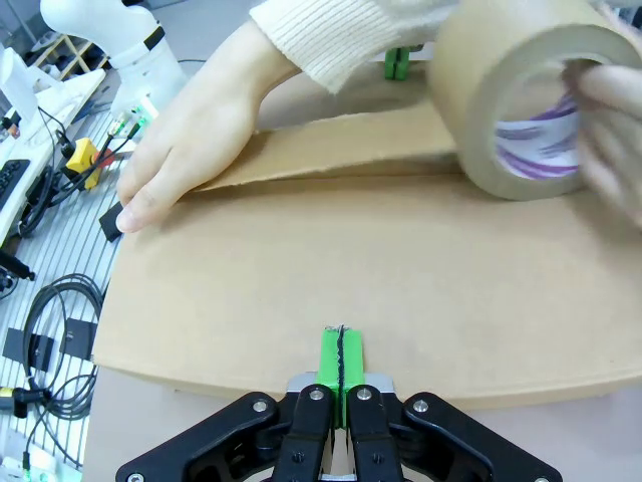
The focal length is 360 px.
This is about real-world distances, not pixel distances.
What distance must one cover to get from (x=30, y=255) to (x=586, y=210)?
2.864ft

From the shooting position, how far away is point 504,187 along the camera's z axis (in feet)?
0.57

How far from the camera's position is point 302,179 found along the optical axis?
0.707 ft

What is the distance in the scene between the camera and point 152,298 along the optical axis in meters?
0.19

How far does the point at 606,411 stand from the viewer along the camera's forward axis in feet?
0.66

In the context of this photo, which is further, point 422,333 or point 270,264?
point 270,264

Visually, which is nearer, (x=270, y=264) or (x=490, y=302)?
(x=490, y=302)

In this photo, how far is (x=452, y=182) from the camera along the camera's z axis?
195mm

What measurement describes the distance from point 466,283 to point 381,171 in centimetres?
8.2

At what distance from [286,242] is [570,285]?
14.7cm

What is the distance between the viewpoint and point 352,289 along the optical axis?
0.17 meters

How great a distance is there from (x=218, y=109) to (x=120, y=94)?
1.955 ft

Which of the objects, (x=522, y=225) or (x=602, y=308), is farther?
(x=522, y=225)

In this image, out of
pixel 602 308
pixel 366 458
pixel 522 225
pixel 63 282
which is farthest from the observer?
pixel 63 282

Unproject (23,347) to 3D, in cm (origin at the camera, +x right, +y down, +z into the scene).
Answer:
(-51.2, 16.9, 45.7)

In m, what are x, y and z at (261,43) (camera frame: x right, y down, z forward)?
(-0.031, -0.106, 0.165)

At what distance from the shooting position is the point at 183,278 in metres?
0.19

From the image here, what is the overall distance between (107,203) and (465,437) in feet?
2.30

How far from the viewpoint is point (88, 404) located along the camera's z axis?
0.42 m

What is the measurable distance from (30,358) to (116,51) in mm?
547

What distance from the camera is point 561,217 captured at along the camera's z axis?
6.82 inches

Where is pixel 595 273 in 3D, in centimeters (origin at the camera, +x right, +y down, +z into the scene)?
(13.9, 1.2, 14.9)

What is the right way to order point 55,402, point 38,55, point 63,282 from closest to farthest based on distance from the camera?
point 55,402
point 63,282
point 38,55
